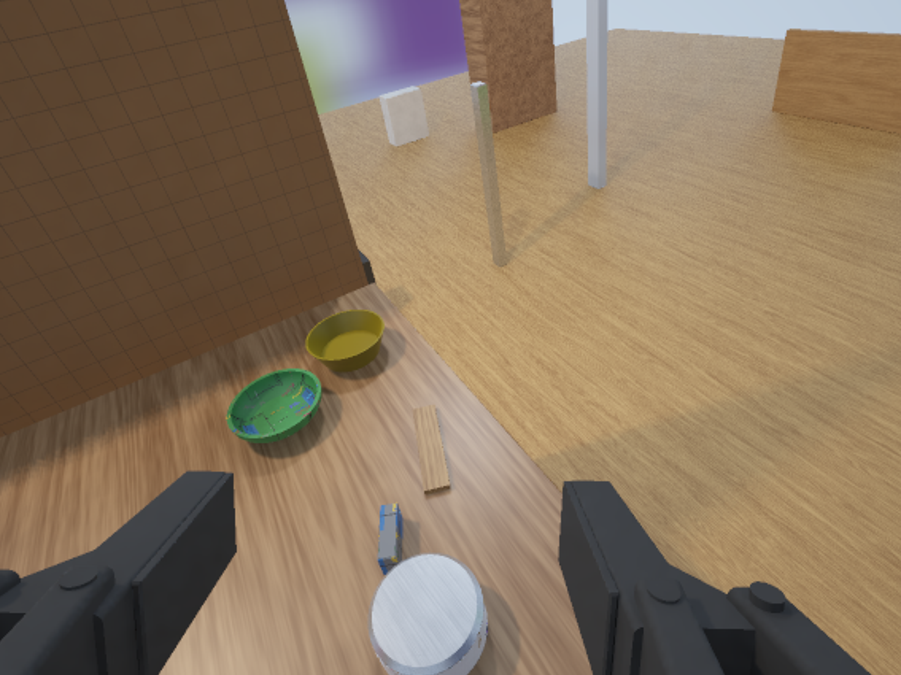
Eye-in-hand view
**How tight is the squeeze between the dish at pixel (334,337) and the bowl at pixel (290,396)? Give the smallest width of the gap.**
2.0 centimetres

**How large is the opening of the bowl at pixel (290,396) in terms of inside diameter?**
9.7 centimetres

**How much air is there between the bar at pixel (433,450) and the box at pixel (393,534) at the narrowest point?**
2.9 centimetres

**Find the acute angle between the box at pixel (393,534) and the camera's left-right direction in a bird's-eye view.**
86°

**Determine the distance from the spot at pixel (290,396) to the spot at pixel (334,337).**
10.9 centimetres

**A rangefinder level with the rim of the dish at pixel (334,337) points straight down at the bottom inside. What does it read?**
2.5 centimetres

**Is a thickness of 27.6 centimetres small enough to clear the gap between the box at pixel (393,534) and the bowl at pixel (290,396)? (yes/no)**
No

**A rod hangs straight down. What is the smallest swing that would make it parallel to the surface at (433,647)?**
90°

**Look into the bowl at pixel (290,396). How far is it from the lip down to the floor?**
2.3 centimetres

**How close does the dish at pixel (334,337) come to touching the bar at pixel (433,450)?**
10.2 centimetres

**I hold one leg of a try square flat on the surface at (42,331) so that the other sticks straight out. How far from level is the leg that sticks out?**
0°

